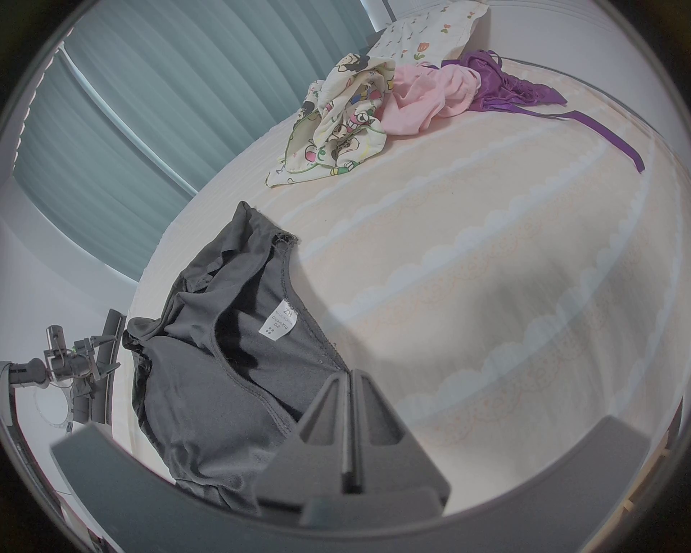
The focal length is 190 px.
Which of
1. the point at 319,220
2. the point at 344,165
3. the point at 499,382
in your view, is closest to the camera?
the point at 499,382

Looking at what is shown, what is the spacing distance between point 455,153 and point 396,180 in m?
0.078

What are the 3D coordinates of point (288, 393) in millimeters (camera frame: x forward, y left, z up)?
(114, 40, -81)

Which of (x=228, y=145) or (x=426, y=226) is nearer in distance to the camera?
(x=426, y=226)

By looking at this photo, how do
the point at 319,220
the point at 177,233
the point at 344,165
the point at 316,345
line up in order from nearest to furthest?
the point at 316,345 → the point at 319,220 → the point at 344,165 → the point at 177,233

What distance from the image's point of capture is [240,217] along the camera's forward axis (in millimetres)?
229

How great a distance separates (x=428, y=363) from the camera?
0.317 feet

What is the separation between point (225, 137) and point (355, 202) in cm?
150.3

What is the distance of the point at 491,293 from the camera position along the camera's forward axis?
3.81 inches

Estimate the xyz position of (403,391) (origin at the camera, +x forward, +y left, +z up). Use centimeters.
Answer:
(9.5, -3.4, -6.6)

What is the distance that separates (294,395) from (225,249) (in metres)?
0.191

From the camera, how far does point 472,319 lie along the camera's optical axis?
96mm

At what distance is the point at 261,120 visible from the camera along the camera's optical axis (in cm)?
99.9

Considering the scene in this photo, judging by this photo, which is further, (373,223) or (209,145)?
(209,145)

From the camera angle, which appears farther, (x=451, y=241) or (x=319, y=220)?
(x=319, y=220)

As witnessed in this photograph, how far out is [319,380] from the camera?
0.112 metres

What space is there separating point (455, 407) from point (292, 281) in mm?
156

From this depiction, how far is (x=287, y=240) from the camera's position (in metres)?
0.189

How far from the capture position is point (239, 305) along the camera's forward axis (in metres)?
0.169

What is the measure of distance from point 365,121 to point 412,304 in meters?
0.222

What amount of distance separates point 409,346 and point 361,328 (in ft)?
0.112

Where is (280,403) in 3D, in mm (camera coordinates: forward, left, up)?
(112, 45, -89)

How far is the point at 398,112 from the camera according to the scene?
0.630 ft
